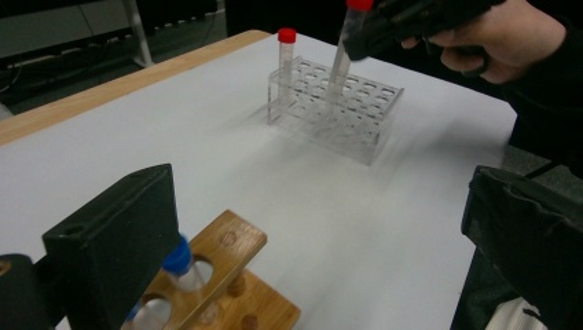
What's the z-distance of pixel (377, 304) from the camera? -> The camera's distance to pixel (377, 304) comes out to 9.7 inches.
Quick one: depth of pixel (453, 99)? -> In camera coordinates, pixel (453, 99) has a depth of 20.0 inches.
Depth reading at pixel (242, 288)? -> Judging by eye, pixel (242, 288) is 8.9 inches from the camera.
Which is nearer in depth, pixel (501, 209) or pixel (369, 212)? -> Checking pixel (501, 209) against pixel (369, 212), the one with less depth is pixel (501, 209).
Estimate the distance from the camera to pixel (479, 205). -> The distance from the camera to pixel (479, 205) is 3.2 inches.
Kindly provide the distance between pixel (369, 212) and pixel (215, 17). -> A straight line from pixel (369, 212) to pixel (215, 17) would be 105.7 inches long.
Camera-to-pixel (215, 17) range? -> Pixel (215, 17) lies at roughly 100.0 inches from the camera.
